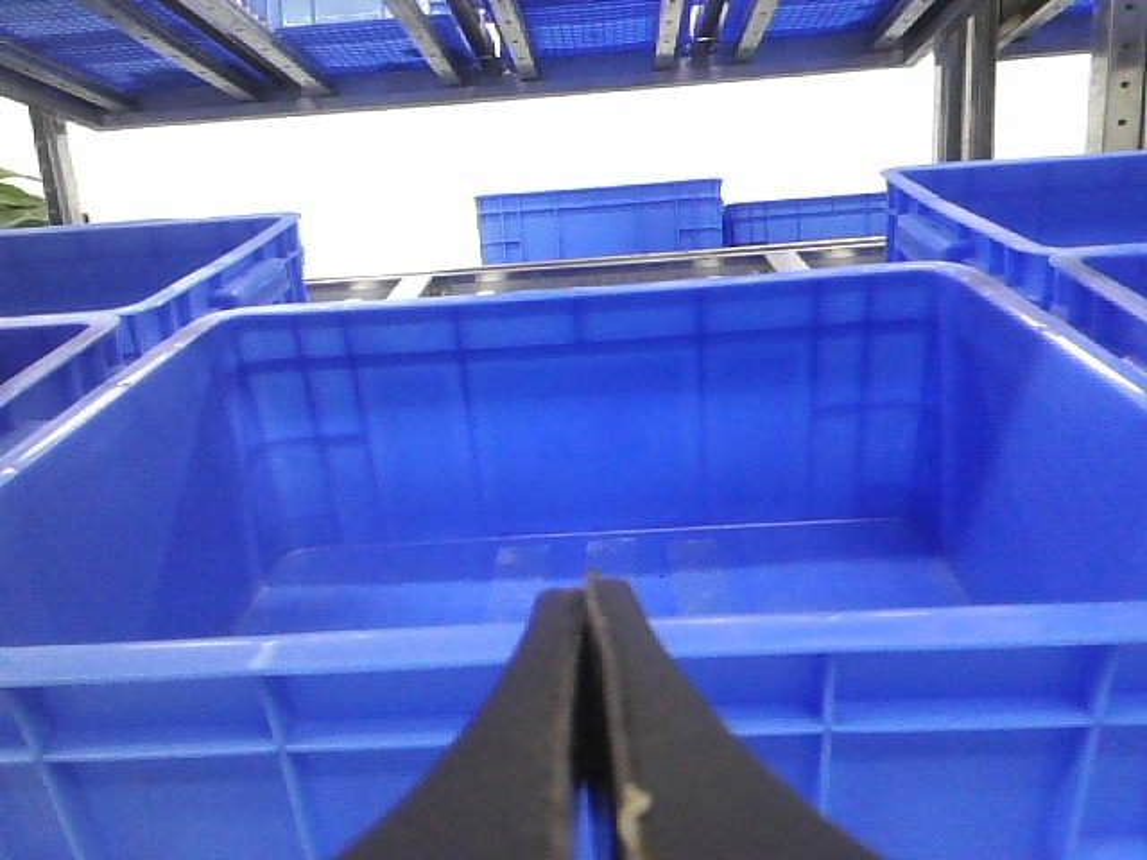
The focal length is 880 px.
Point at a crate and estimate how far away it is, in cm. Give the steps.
Location: (667, 215)
Opposite edges: (481, 231), (720, 212)
Span in the image = √((720 - 481)² + (231 - 212)²) = 240 px
Actual span ≈ 41.8 cm
Depth = focal length · actual span / span in the image = 880 · 41.8 / 240 = 153.3 cm
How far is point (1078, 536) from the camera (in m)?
0.36
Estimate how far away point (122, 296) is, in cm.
84.9
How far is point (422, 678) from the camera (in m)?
0.22
